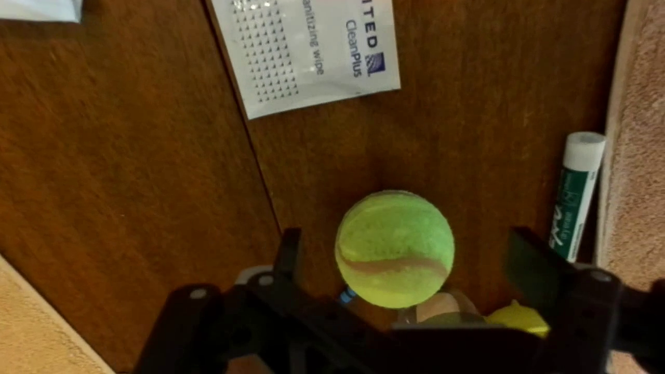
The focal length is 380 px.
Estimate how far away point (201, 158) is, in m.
0.209
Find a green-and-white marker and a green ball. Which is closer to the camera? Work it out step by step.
Green-and-white marker: at (574, 197), depth ≈ 22.2 cm
Green ball: at (395, 249), depth ≈ 18.4 cm
Compare the depths: 18.4 < 22.2
Closer to the camera: green ball
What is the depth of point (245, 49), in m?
0.180
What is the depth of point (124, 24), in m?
0.174
